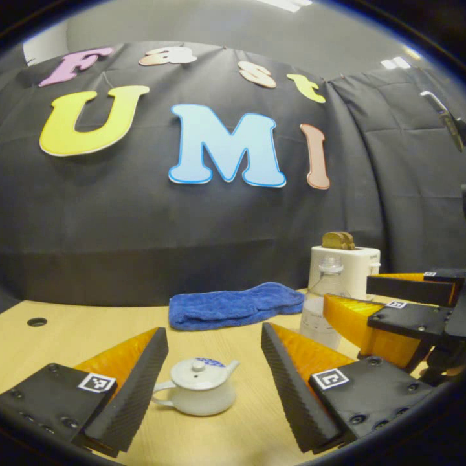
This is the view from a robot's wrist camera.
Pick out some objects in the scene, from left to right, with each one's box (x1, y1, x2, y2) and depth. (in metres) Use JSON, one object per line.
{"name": "yellow letter U", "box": [39, 85, 150, 157], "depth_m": 0.425}
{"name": "white teapot", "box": [152, 358, 239, 416], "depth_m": 0.157}
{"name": "blue letter M", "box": [168, 104, 286, 188], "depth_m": 0.559}
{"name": "blue towel", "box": [169, 282, 304, 331], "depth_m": 0.467}
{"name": "clear plastic bottle", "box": [300, 256, 346, 350], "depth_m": 0.203}
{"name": "orange letter I", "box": [300, 124, 330, 190], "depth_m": 0.671}

